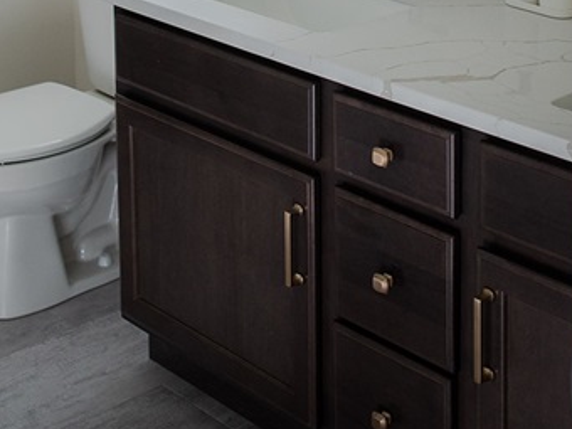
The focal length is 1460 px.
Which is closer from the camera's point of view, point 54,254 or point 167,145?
point 167,145

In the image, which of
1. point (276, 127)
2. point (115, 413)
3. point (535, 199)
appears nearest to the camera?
point (535, 199)

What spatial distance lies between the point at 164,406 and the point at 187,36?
769mm

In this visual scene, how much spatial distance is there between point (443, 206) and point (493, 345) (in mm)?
214

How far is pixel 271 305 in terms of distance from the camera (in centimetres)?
256

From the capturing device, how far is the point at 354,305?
7.81 feet

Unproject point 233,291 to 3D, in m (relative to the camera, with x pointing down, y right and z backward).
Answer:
(0.14, -0.10, -2.64)

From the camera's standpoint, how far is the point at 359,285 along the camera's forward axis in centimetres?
235

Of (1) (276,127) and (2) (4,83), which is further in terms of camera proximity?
(2) (4,83)

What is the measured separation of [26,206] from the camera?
10.2 feet

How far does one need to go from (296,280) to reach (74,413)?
63 centimetres

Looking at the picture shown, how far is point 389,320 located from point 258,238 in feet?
1.04

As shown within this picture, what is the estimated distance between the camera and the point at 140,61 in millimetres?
2633

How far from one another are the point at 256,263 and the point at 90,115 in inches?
30.8

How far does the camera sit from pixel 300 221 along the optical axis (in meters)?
2.41

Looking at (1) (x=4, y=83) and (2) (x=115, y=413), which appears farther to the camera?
(1) (x=4, y=83)

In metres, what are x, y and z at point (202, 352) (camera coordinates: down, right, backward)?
(0.26, -0.16, -2.77)

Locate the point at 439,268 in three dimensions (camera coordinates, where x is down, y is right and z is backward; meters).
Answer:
(0.08, 0.23, -2.19)

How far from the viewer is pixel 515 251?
6.79ft

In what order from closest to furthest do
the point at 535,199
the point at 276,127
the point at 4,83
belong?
the point at 535,199 < the point at 276,127 < the point at 4,83

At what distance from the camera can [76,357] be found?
305 centimetres

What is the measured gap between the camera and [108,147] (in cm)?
332

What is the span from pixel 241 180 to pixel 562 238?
0.70m
